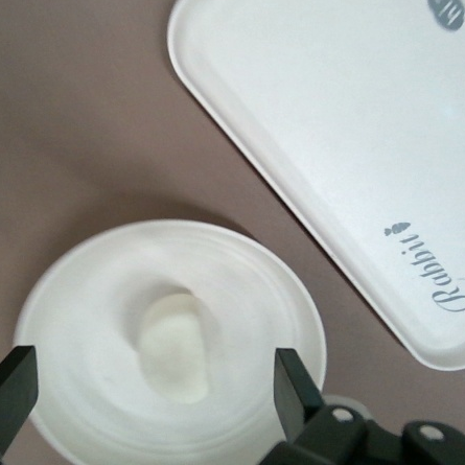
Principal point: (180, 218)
Operator: camera frame is x right, y down, z forward. where is the pale bun, in centimetres?
Robot: [-0.2, 7.0, 22.6]
